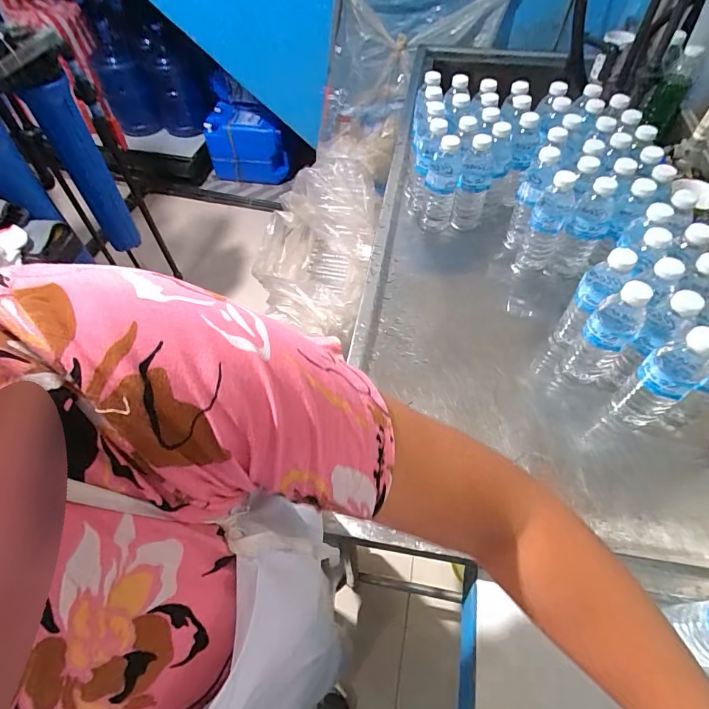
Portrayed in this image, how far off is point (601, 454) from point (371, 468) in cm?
51.4

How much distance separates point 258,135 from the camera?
2.339m

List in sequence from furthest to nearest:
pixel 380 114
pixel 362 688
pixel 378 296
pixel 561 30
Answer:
1. pixel 380 114
2. pixel 561 30
3. pixel 362 688
4. pixel 378 296

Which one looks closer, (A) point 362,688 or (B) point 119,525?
(B) point 119,525

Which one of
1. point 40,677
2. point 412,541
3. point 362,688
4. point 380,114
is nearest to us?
point 40,677

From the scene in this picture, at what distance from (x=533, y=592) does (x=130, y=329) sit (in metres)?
0.288

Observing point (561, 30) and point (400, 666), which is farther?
point (561, 30)

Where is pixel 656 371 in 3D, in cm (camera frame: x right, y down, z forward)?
(37.2, 2.0, 51.3)

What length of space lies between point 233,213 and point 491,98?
196.1 cm

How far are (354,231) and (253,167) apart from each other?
1.468m

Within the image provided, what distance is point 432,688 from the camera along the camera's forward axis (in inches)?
43.76

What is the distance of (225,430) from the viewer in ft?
0.583

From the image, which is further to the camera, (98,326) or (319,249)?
(319,249)

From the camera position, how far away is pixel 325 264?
1.409 meters

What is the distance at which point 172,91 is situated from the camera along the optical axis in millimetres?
2360

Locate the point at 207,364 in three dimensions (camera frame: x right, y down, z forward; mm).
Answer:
(-62, 4, 176)

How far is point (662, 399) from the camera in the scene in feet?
1.726

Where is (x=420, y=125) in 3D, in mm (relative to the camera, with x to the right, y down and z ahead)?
(142, -492, 895)

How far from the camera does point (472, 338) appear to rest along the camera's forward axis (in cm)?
67.7

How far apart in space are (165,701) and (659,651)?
0.285m

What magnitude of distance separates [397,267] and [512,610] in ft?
1.845

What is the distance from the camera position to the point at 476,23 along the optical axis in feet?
4.833

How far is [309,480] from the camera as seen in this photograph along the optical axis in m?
0.211
